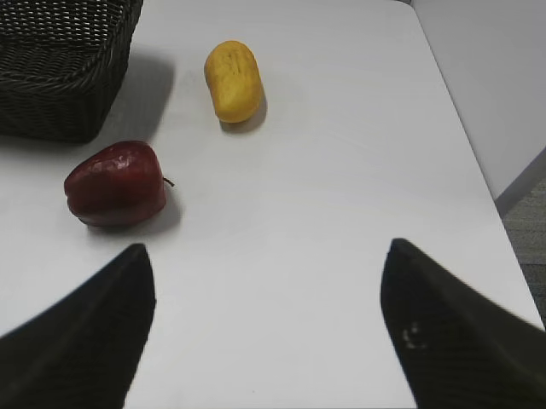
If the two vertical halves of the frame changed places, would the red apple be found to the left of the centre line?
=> no
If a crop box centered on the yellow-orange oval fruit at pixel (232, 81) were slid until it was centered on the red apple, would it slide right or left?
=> left
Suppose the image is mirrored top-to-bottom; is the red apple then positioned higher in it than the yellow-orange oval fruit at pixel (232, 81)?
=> yes
